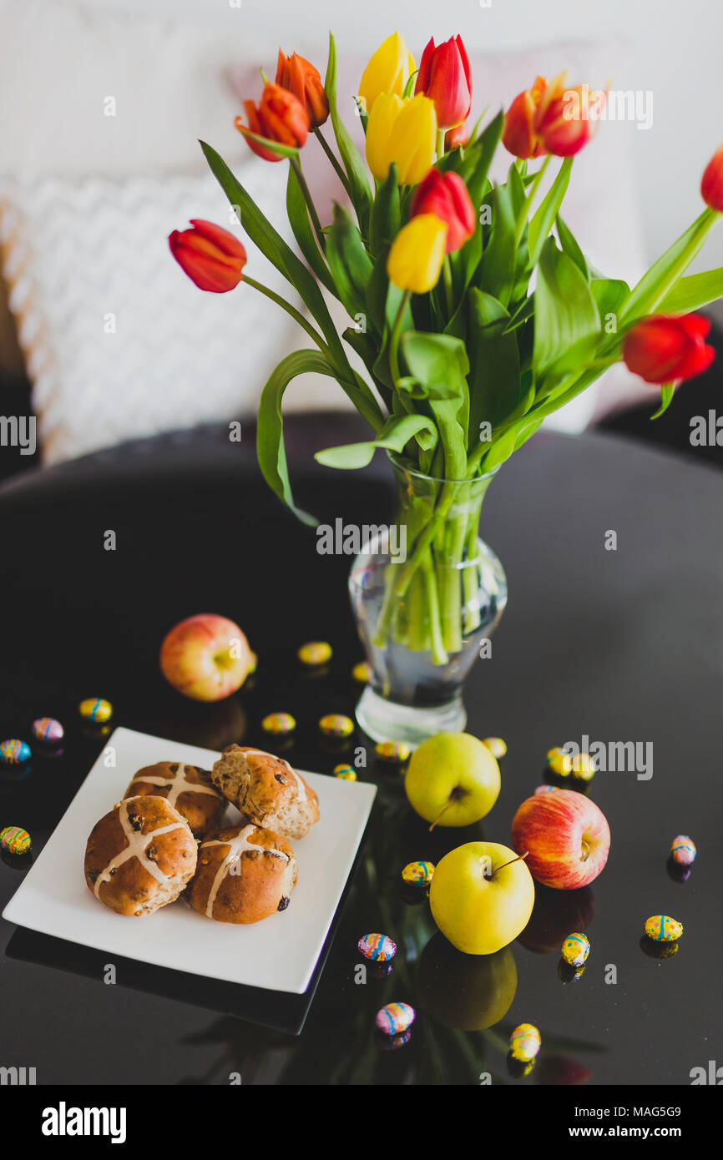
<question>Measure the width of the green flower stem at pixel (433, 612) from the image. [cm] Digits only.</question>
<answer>0.7</answer>
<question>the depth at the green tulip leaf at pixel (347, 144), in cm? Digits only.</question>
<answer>92.4</answer>
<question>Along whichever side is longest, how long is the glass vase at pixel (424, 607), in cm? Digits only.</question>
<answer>18.7</answer>
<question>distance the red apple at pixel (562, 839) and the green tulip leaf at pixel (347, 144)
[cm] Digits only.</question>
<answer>46.6</answer>
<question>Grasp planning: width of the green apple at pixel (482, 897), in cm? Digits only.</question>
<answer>6.6</answer>
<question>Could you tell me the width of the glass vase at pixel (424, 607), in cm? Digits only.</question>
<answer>10.6</answer>
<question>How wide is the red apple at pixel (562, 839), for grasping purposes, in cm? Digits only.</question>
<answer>7.0</answer>
